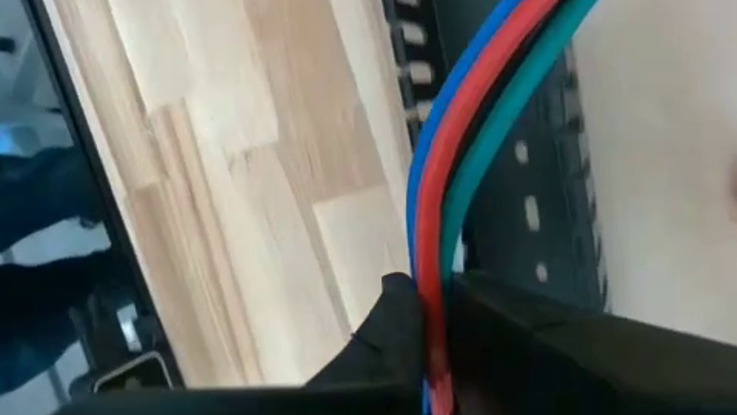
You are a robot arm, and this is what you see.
In terms of depth, which comes first from the camera: the point at (180,48) or the point at (654,274)?
=> the point at (654,274)
Tell which is farther away: the point at (617,266) or the point at (436,136).
=> the point at (617,266)
Length of the straight line joining the point at (388,314) and the point at (180,48)?
=> 22.8 centimetres
